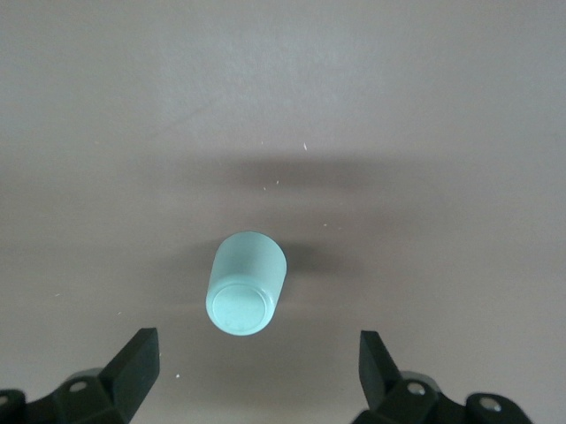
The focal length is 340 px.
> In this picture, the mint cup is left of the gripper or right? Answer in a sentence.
Relative to my fingers, the mint cup is on my left.
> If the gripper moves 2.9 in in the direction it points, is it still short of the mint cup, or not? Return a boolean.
true
